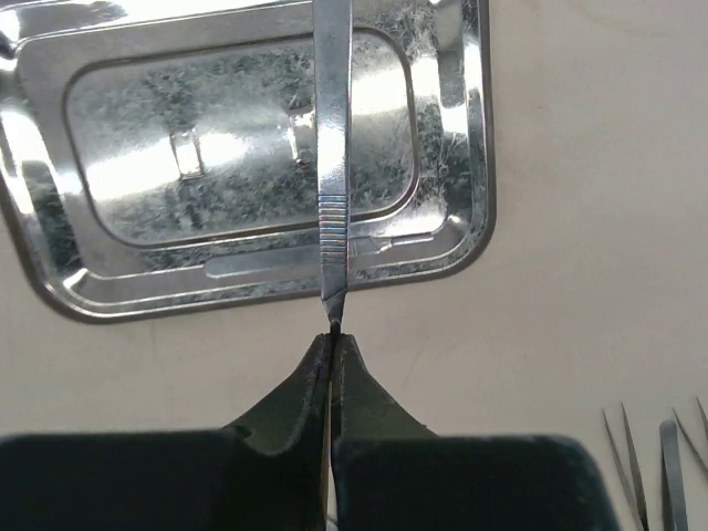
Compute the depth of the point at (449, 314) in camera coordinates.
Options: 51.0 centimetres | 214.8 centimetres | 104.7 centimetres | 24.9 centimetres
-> 24.9 centimetres
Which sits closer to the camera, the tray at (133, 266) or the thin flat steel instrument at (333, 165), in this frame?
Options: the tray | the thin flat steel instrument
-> the thin flat steel instrument
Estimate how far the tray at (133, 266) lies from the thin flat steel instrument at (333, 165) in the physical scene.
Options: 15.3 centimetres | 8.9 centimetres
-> 15.3 centimetres
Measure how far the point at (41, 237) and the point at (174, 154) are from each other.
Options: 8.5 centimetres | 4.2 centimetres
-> 8.5 centimetres
